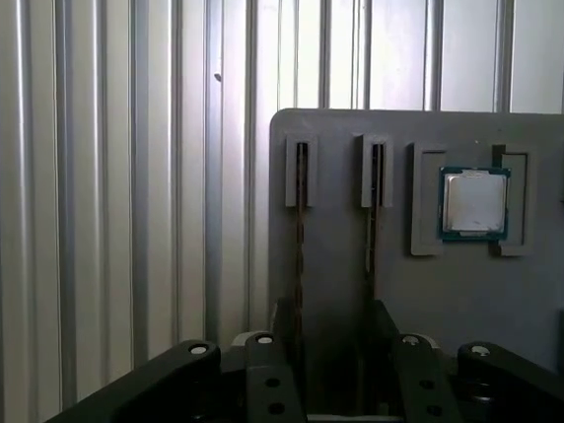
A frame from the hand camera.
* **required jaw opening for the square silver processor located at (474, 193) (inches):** 1.2
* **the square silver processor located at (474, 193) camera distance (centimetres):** 19.6
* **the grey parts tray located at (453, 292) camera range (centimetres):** 21.0
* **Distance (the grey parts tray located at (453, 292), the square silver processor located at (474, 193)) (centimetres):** 5.6
